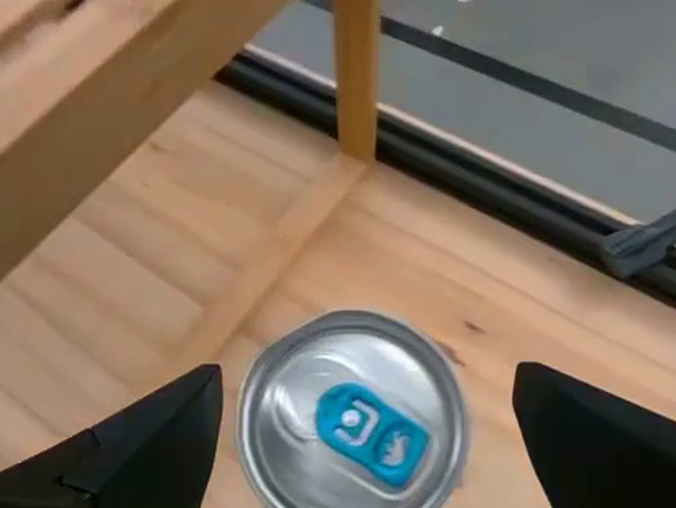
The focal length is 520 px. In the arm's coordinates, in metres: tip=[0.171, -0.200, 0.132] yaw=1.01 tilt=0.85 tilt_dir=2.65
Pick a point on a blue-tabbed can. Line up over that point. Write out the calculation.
Blue-tabbed can: pixel (354, 426)
Going straight down, the gripper lands at: (373, 464)
Error right in the picture ≈ -0.006 m
Error up in the picture ≈ 0.014 m
Picture right, in the arm's axes = (cos(yaw), sin(yaw)) = (cos(1.01), sin(1.01)) = (0.532, 0.847)
Picture up, in the arm's axes = (-sin(yaw), cos(yaw)) = (-0.847, 0.532)
Move = error right × picture right + error up × picture up = -0.006 × (0.532, 0.847) + 0.014 × (-0.847, 0.532) = (-0.015, 0.002) m
Target = tip + move = (0.171, -0.200) + (-0.015, 0.002) = (0.156, -0.198) m
Length of the move = √((-0.015)² + 0.002²) = 0.015 m
Lined up before moving (within 0.02 m)? 0.015 < 0.02, so yes
